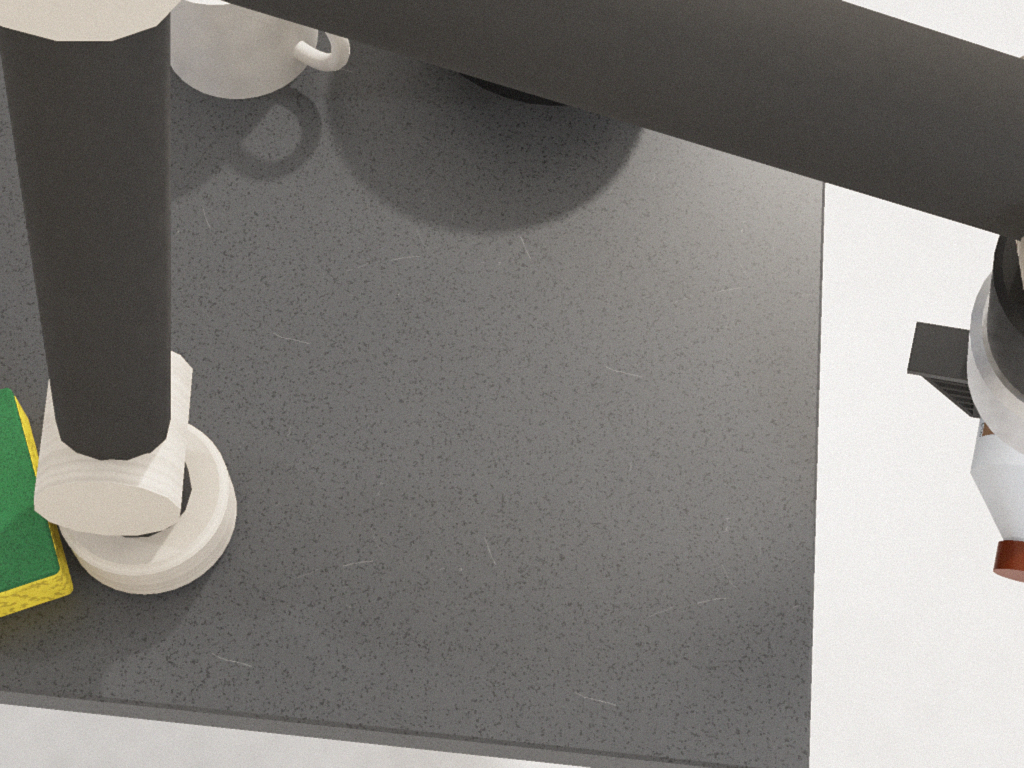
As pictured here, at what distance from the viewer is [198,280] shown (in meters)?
0.903

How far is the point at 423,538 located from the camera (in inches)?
33.05

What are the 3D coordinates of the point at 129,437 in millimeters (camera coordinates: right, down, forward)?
(-160, 22, 701)

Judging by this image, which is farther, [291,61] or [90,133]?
[291,61]

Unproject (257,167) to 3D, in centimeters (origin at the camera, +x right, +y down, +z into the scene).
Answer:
(-14.2, -12.1, 93.5)

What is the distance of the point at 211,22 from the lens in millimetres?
894

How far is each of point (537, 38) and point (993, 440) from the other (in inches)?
15.17

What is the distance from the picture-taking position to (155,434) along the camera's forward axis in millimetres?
718

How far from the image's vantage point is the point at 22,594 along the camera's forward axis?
0.803 metres

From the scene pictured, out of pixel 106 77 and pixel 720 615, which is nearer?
pixel 106 77

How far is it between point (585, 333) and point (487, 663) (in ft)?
0.617

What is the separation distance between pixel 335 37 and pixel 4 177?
202 millimetres

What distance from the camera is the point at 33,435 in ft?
2.827

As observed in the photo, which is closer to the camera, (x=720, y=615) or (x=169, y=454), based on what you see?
(x=169, y=454)

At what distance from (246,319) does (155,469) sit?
18.1 cm

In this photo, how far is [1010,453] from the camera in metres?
0.728

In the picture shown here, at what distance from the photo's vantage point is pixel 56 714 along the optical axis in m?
1.619
